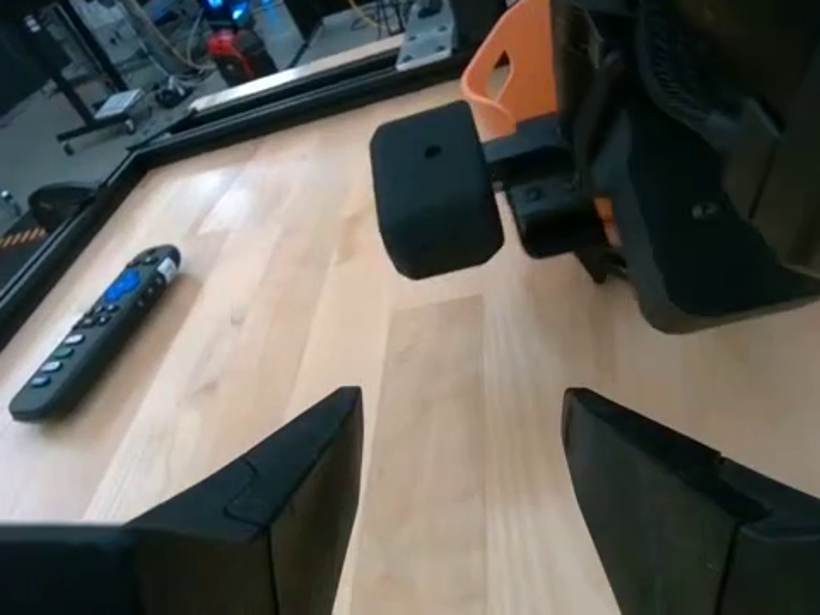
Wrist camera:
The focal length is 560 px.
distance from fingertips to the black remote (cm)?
29.2 cm

